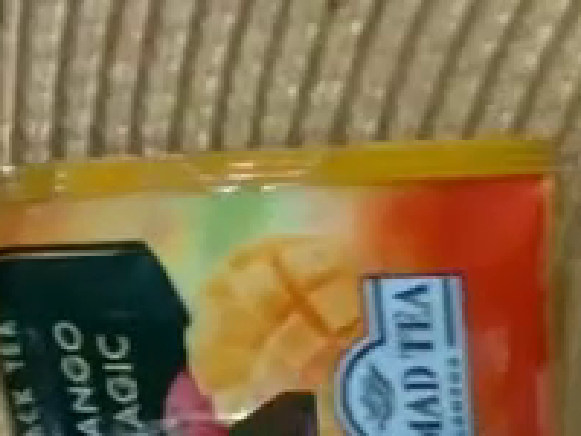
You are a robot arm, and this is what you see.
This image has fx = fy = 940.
Input: Report the depth value at the spot at pixel <198, 207>. Measure in m. Digits only.
Output: 0.131
Input: What's the length of the vector from the spot at pixel <576, 388> to the orange tea sachet at <271, 361>? Measure in m. Digits only.
Output: 0.043
Input: At what distance from the camera does the orange tea sachet at <271, 361> appear? Measure in m. Digits only.
Output: 0.133
Input: Find the depth of the spot at pixel <518, 385>. Measure in m. Digits only.
Output: 0.123
Input: Tell me the distance from the viewpoint to the spot at pixel <15, 114>. Measure in m. Digits only.
Output: 0.138
Input: Checking: how far is the spot at pixel <518, 385> from the spot at pixel <91, 303>? Measure in m. Digits only.
Output: 0.062
Input: Estimate depth: the spot at pixel <576, 388>. Measure in m. Digits only.
Output: 0.127
Input: Report the point-to-point distance between the spot at pixel <198, 207> and the spot at pixel <15, 114>. Measure in m. Digits only.
Output: 0.029
